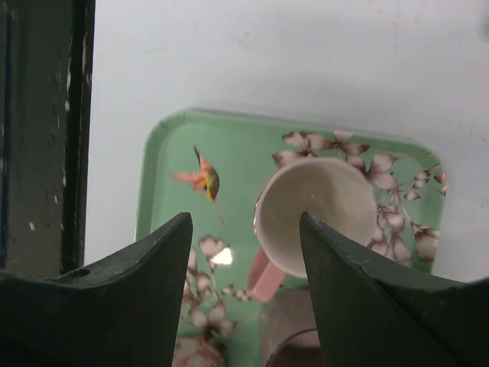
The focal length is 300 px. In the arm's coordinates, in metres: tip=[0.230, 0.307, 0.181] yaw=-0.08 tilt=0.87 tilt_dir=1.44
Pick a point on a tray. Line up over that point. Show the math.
Tray: at (245, 148)
Where the gripper would land: (238, 197)
Gap right in the image ≈ 0.008 m
Gap up in the image ≈ 0.051 m
Image right, in the arm's axes = (cos(yaw), sin(yaw)) = (cos(-0.08), sin(-0.08)) = (0.997, -0.080)
Image up, in the arm's axes = (-sin(yaw), cos(yaw)) = (0.080, 0.997)
Move = gap right · image right + gap up · image up = 0.008 · (0.997, -0.080) + 0.051 · (0.080, 0.997) = (0.012, 0.050) m
New position = tip + move = (0.230, 0.307) + (0.012, 0.050) = (0.242, 0.357) m
Length of the move = √(0.012² + 0.050²) = 0.051 m
Lined up before moving (within 0.02 m)? 0.051 ≥ 0.02, so no
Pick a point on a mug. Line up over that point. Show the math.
Mug: at (289, 339)
Where the gripper would land: (238, 197)
Gap right in the image ≈ 0.037 m
Gap up in the image ≈ -0.105 m
Image right, in the arm's axes = (cos(yaw), sin(yaw)) = (cos(-0.08), sin(-0.08)) = (0.997, -0.080)
Image up, in the arm's axes = (-sin(yaw), cos(yaw)) = (0.080, 0.997)
Move = gap right · image right + gap up · image up = 0.037 · (0.997, -0.080) + (-0.105) · (0.080, 0.997) = (0.028, -0.108) m
New position = tip + move = (0.230, 0.307) + (0.028, -0.108) = (0.258, 0.199) m
Length of the move = √(0.028² + (-0.108)²) = 0.112 m
Lined up before moving (within 0.02 m)? 0.112 ≥ 0.02, so no
